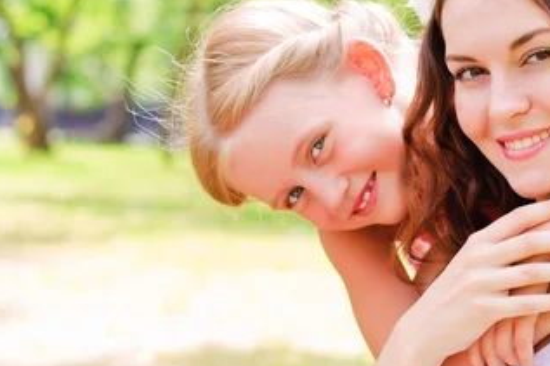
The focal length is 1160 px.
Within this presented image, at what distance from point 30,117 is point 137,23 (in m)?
7.14

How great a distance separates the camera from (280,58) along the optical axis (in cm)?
246

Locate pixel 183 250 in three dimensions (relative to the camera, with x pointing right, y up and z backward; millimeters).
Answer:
(-1038, -764, -13254)

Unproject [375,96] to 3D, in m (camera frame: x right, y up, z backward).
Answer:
(0.22, 0.19, -2.59)

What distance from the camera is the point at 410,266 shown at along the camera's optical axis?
259 cm

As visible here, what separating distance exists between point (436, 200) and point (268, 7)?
2.25 ft

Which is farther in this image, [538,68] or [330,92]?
[330,92]

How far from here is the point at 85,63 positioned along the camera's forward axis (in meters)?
56.2

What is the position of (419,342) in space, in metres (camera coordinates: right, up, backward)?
(0.25, -0.27, -1.98)

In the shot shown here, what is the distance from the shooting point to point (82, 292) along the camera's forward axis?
1052cm

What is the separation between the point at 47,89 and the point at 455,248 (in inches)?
1292

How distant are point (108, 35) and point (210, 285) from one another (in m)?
32.4

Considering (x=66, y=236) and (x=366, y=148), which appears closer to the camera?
(x=366, y=148)

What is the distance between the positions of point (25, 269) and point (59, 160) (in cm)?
2096

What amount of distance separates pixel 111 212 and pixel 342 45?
49.5 feet

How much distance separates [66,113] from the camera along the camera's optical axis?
65.3 m

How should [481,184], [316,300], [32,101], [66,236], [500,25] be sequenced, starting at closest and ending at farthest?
[500,25], [481,184], [316,300], [66,236], [32,101]

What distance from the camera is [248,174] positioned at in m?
2.50

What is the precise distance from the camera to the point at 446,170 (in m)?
2.26

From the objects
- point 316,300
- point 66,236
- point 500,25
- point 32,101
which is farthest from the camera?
point 32,101

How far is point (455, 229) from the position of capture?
2312 mm

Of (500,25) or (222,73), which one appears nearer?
(500,25)

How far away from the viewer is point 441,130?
7.28 ft
